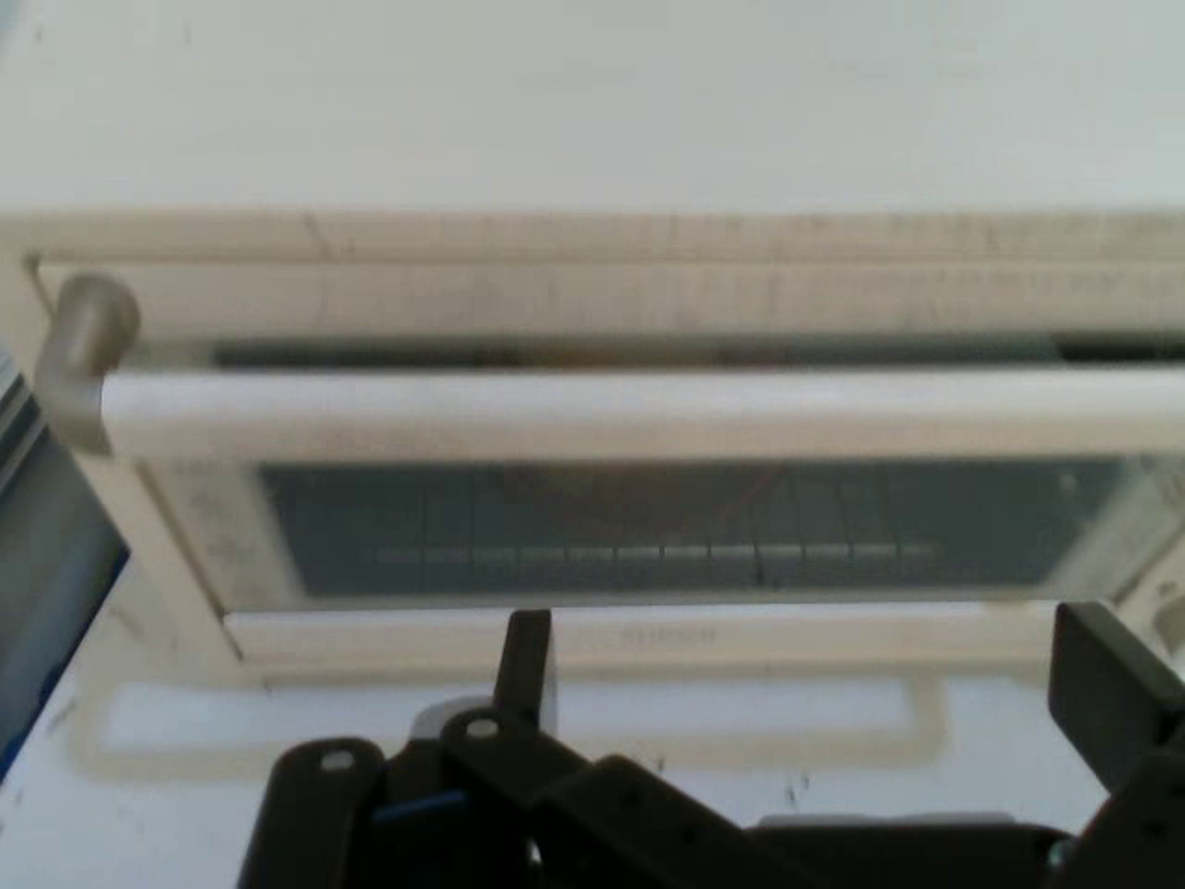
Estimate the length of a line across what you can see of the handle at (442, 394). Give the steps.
Actual size ≈ 29.2 cm
Edges: (42, 360), (1125, 453)
Apparent size = √((1125 − 42)² + (453 − 360)²) = 1087 px
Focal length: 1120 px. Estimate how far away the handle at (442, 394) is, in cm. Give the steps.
Depth = focal length × actual size ÷ apparent size = 1120 × 29.2 ÷ 1087 = 30.1 cm
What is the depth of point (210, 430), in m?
0.28
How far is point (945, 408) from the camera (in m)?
0.30
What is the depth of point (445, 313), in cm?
32.9
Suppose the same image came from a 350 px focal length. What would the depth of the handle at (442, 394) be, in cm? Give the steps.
Depth = focal length × actual size ÷ apparent size = 350 × 29.2 ÷ 1087 = 9.4 cm
